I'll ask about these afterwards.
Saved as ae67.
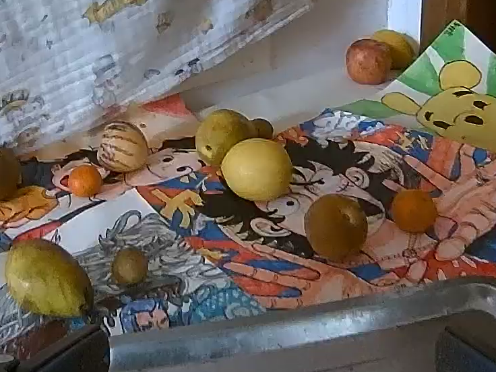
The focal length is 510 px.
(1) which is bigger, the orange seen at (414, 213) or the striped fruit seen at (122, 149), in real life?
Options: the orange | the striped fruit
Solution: the striped fruit
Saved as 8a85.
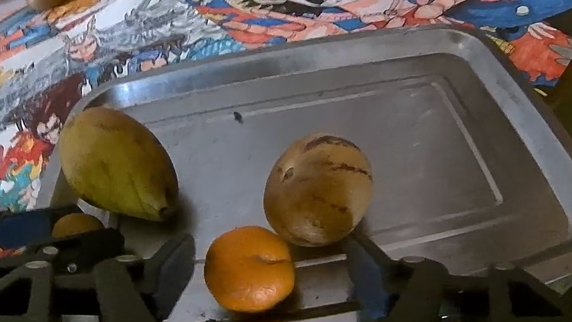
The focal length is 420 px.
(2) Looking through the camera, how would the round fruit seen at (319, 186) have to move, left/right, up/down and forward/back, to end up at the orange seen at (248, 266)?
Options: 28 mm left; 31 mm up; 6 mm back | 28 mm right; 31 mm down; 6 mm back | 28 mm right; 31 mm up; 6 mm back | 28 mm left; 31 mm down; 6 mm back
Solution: 28 mm left; 31 mm down; 6 mm back
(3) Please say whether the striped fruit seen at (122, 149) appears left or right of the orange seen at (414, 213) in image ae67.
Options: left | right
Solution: left
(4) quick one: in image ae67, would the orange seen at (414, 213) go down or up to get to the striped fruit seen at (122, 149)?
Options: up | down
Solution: up
